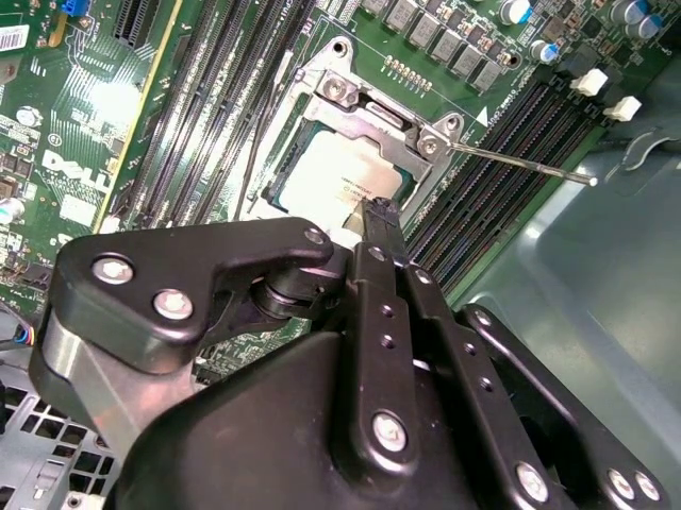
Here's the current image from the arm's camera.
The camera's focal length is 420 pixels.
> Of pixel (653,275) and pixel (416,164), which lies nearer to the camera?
Pixel (653,275).
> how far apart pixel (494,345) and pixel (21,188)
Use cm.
19.6 centimeters.
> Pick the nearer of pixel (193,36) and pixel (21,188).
Pixel (193,36).
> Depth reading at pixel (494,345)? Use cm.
11.0 centimeters.
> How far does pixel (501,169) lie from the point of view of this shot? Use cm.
18.8 centimeters.
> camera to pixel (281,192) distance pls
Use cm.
18.1 centimeters.
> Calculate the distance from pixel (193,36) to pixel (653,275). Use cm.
18.4 centimeters.
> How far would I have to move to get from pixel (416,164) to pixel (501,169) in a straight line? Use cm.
4.2 centimeters.
